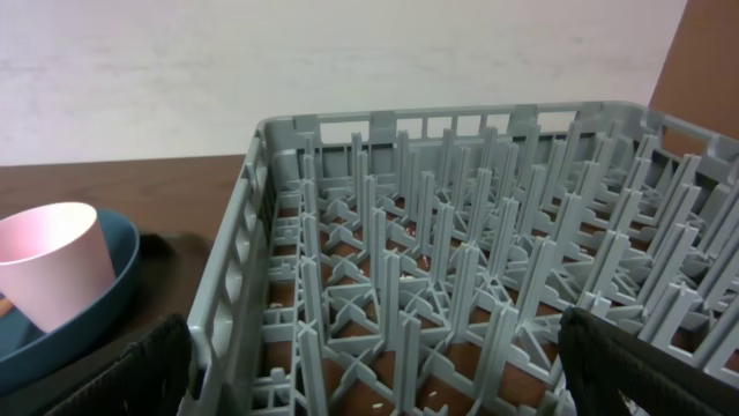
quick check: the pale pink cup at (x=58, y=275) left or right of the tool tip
left
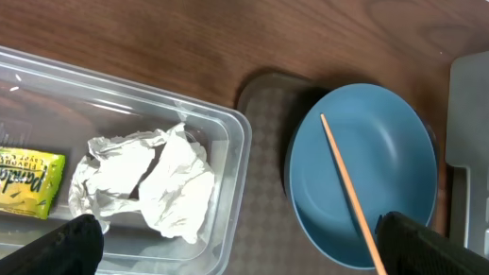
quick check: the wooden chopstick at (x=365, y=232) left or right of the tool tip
right
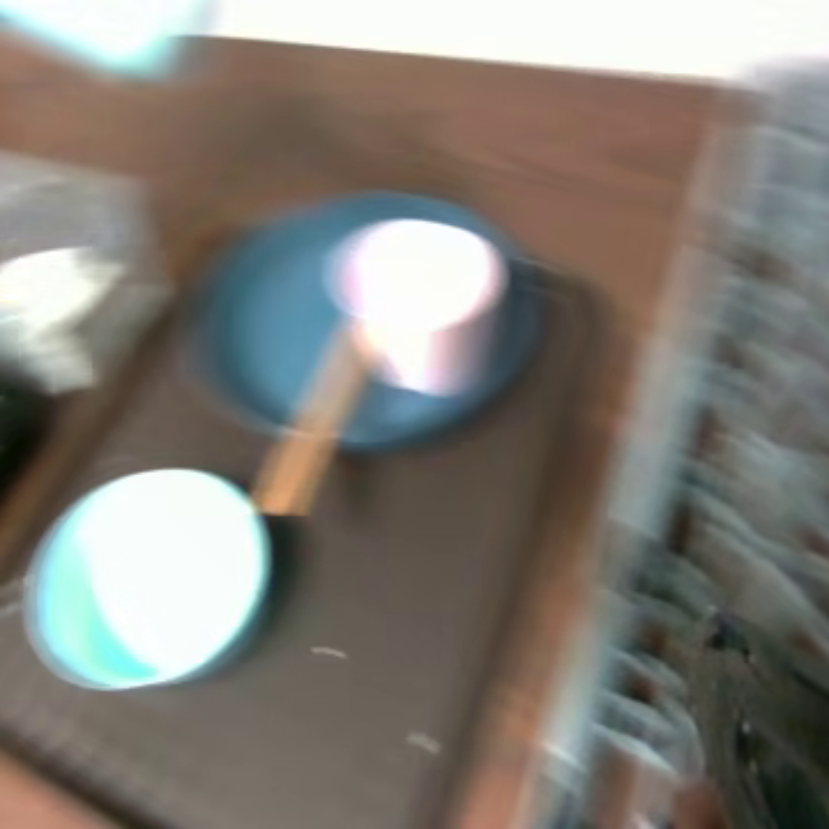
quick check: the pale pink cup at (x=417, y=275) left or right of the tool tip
right
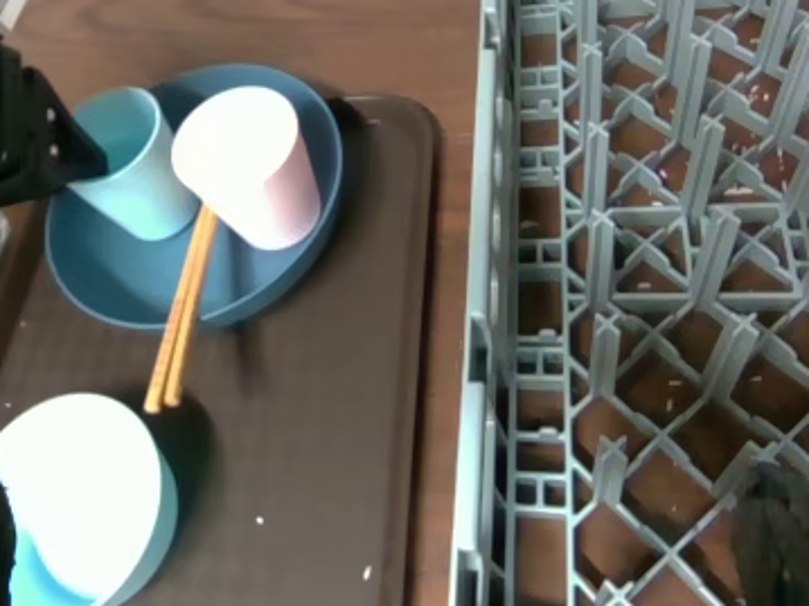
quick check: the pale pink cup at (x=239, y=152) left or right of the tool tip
left
